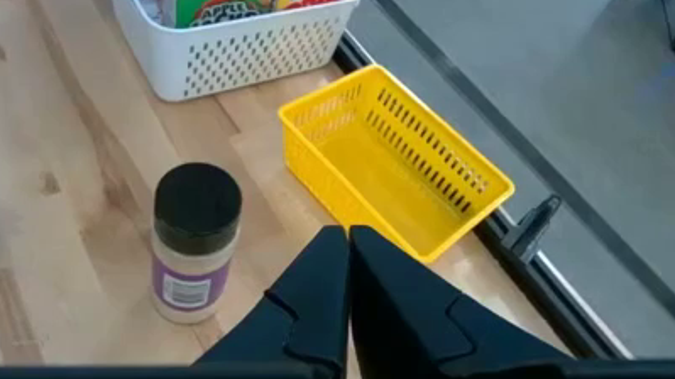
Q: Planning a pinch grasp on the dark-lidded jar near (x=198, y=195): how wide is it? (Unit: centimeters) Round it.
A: around 4 centimeters
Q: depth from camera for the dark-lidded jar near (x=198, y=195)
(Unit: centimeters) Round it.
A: around 28 centimeters
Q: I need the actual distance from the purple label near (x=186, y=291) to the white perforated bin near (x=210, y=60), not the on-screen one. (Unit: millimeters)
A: around 187 millimeters
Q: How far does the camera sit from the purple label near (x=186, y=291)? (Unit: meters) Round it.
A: around 0.32 meters
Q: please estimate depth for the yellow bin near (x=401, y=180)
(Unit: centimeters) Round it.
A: around 46 centimeters
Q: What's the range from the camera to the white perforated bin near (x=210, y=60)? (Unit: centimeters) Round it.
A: around 43 centimeters
